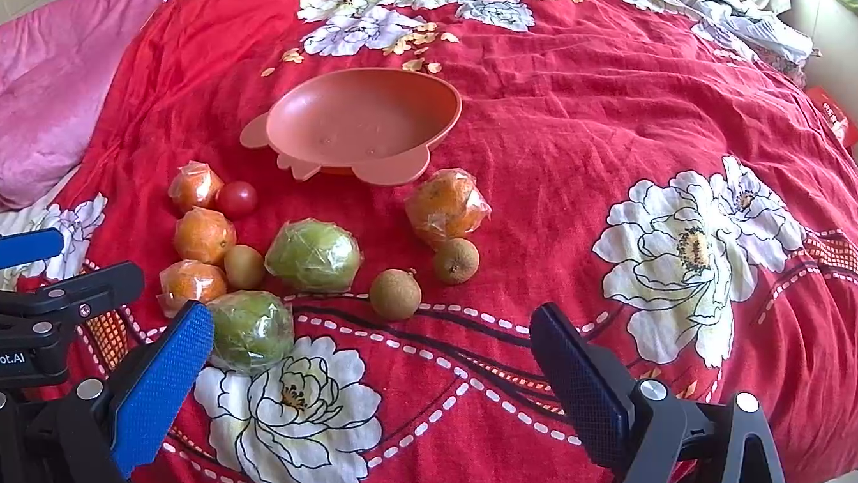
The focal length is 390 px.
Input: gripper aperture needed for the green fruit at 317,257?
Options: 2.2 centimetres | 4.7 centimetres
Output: 4.7 centimetres
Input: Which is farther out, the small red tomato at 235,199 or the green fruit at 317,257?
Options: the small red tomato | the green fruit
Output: the small red tomato
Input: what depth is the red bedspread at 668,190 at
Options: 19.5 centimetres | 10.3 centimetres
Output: 19.5 centimetres
